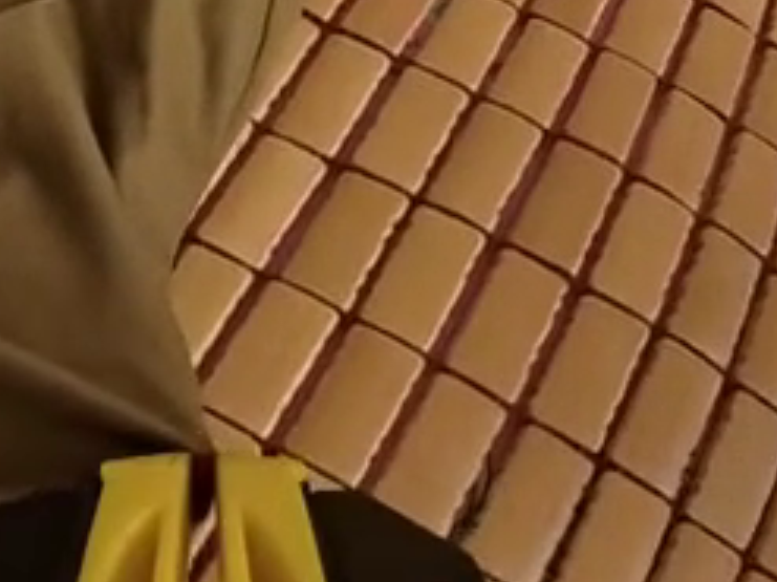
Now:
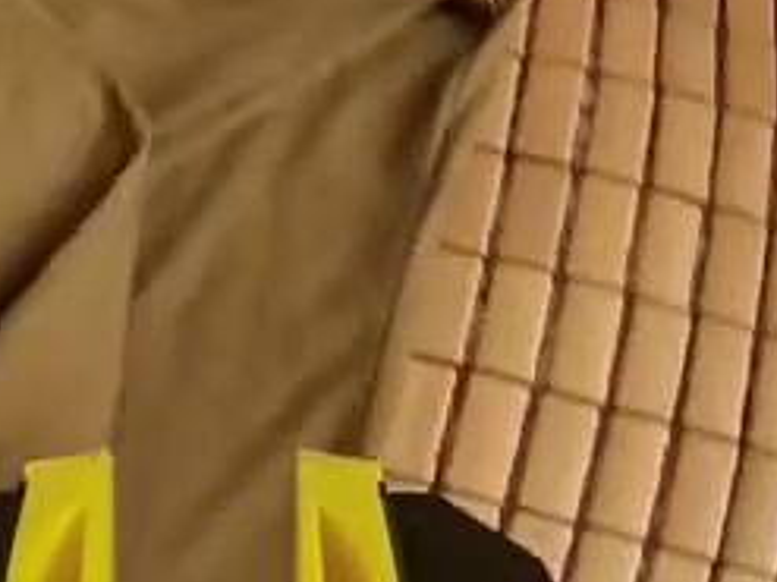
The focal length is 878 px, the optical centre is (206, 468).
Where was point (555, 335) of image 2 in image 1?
out of view
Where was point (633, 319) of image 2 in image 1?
out of view
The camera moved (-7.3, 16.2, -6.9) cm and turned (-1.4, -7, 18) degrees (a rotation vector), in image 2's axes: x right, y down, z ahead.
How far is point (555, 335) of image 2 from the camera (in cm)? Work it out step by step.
In image 1: out of view, so can't triangulate
Estimated depth ≈ 22.7 cm
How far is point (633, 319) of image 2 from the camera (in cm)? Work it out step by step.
In image 1: out of view, so can't triangulate
Estimated depth ≈ 22.3 cm
